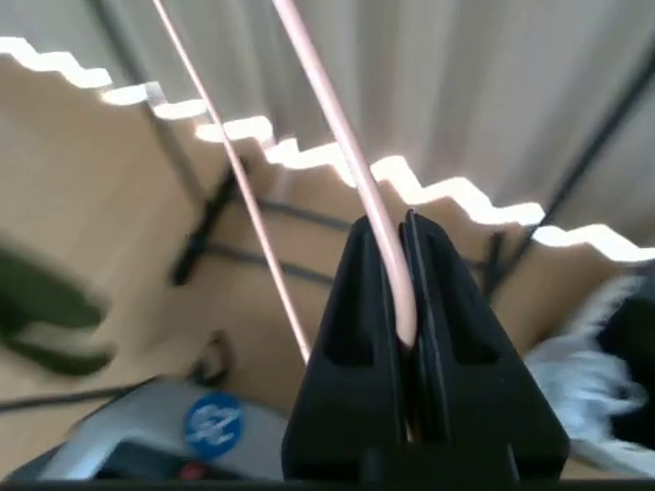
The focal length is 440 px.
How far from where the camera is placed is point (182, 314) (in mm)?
1049

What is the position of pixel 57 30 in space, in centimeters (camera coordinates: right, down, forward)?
(-66.5, -53.4, 114.3)

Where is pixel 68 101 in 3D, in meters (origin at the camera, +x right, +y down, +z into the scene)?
(-0.741, -0.415, 1.329)

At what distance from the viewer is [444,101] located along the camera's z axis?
0.942 metres

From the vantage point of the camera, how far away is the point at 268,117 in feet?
3.793

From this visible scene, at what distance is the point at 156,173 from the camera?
1.220 m

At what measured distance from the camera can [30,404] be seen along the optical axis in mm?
976

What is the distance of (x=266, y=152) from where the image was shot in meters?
1.218

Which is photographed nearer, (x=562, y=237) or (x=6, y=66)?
(x=562, y=237)

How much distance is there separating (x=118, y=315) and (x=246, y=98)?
0.598 meters

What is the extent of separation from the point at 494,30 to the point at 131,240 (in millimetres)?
953

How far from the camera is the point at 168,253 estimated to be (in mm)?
1123

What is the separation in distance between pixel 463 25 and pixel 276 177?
0.610 metres

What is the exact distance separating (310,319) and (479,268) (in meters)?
0.429

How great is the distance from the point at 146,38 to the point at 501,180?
914mm

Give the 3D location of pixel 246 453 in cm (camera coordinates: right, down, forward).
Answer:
(-12.2, 31.9, 68.4)

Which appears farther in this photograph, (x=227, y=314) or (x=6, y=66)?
(x=6, y=66)

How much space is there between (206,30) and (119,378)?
30.18 inches

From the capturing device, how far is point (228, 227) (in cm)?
114.4

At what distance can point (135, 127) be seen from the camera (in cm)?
128.2
